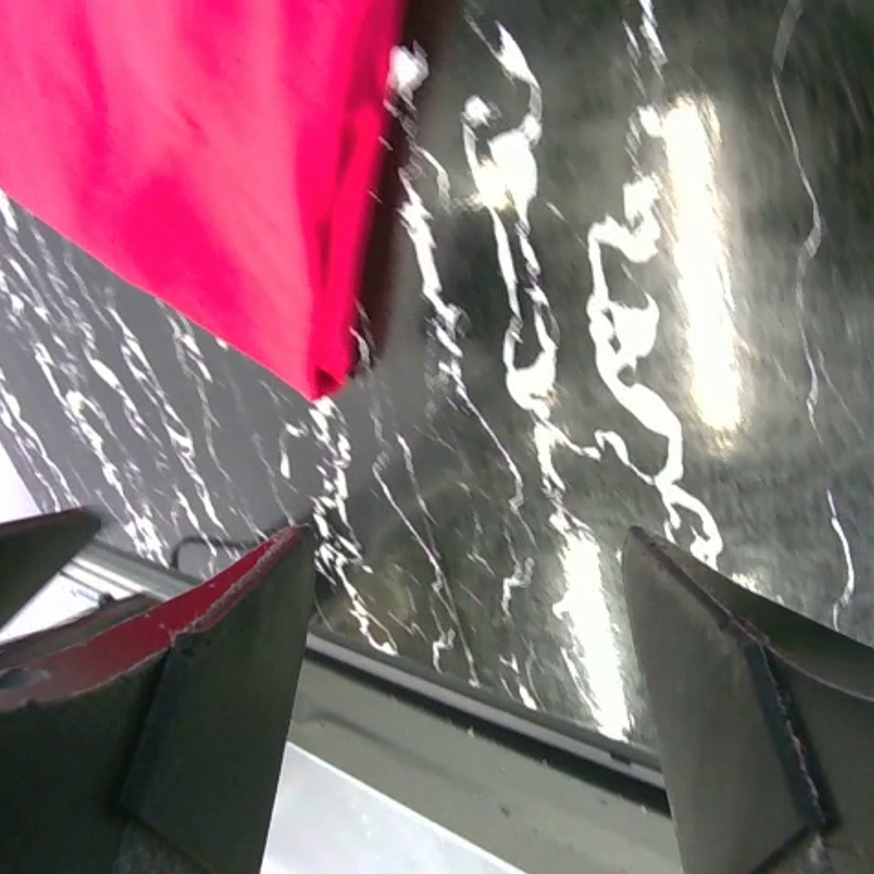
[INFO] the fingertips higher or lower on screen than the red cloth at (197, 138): lower
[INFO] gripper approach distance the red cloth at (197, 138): 16.7 cm
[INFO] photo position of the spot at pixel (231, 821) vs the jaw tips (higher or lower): lower
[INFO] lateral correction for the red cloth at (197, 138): left
